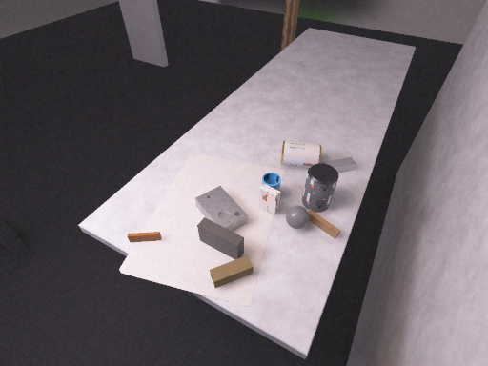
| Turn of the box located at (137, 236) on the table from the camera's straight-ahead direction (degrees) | 85 |
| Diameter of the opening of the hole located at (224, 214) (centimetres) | 2.9 |
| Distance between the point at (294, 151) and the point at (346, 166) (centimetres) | 16.3 |
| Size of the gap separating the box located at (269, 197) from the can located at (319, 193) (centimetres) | 7.2 |
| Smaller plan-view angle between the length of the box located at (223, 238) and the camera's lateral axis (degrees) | 31 |
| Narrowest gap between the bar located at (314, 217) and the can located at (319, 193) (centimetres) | 1.3 |
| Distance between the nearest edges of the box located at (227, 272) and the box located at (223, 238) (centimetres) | 0.9 |
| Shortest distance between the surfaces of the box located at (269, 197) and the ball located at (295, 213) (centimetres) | 2.8 |
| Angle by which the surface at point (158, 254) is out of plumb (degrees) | 90 |
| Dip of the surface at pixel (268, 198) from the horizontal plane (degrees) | 90 |
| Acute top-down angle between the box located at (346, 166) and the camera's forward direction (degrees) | 73 |
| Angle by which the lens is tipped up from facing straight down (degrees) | 45 |
